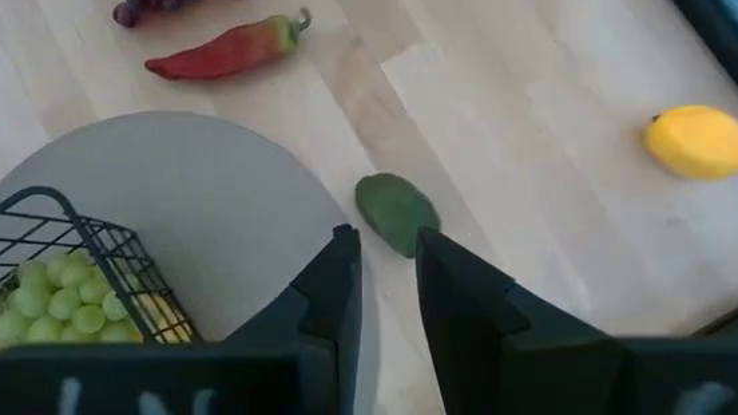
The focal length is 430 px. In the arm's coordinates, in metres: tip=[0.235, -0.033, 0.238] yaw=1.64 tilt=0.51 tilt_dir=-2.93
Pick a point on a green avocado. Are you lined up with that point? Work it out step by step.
Green avocado: pixel (397, 209)
Going straight down, the gripper lands at: (376, 237)
Offset right in the picture ~ 0.015 m
Offset up in the picture ~ 0.021 m
Picture right, in the arm's axes = (cos(yaw), sin(yaw)) = (cos(1.64), sin(1.64)) = (-0.069, 0.998)
Picture up, in the arm's axes = (-sin(yaw), cos(yaw)) = (-0.998, -0.069)
Move = offset right * picture right + offset up * picture up = 0.015 * (-0.069, 0.998) + 0.021 * (-0.998, -0.069) = (-0.022, 0.014) m
Target = tip + move = (0.235, -0.033) + (-0.022, 0.014) = (0.213, -0.019) m
Distance to move = sqrt((-0.022)**2 + 0.014**2) = 0.026 m
Lined up (within 0.02 m)? 0.026 >= 0.02, so no
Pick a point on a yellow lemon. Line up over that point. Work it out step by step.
Yellow lemon: pixel (697, 138)
Going straight down, the gripper lands at: (376, 237)
Offset right in the picture ~ 0.236 m
Offset up in the picture ~ 0.073 m
Picture right, in the arm's axes = (cos(yaw), sin(yaw)) = (cos(1.64), sin(1.64)) = (-0.069, 0.998)
Picture up, in the arm's axes = (-sin(yaw), cos(yaw)) = (-0.998, -0.069)
Move = offset right * picture right + offset up * picture up = 0.236 * (-0.069, 0.998) + 0.073 * (-0.998, -0.069) = (-0.089, 0.230) m
Target = tip + move = (0.235, -0.033) + (-0.089, 0.230) = (0.146, 0.197) m
Distance to move = sqrt((-0.089)**2 + 0.230**2) = 0.247 m
Lined up before the move (within 0.02 m)? 0.247 >= 0.02, so no
